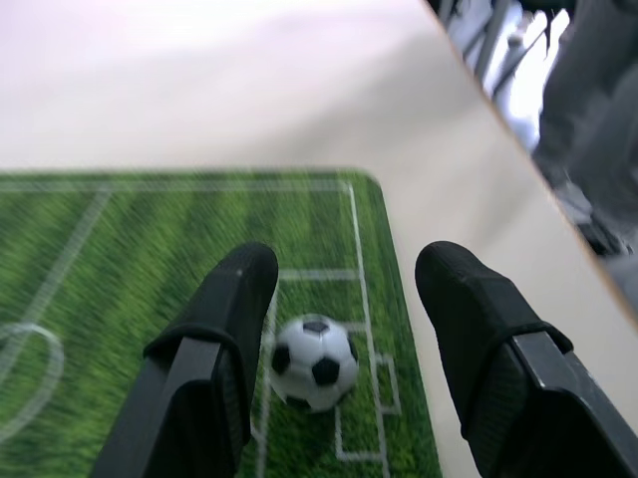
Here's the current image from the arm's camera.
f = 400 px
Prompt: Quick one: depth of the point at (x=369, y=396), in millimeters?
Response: About 109 mm from the camera.

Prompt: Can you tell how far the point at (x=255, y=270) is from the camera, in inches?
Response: Around 3.8 in.

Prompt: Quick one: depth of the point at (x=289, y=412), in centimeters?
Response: It's 10.7 cm away.

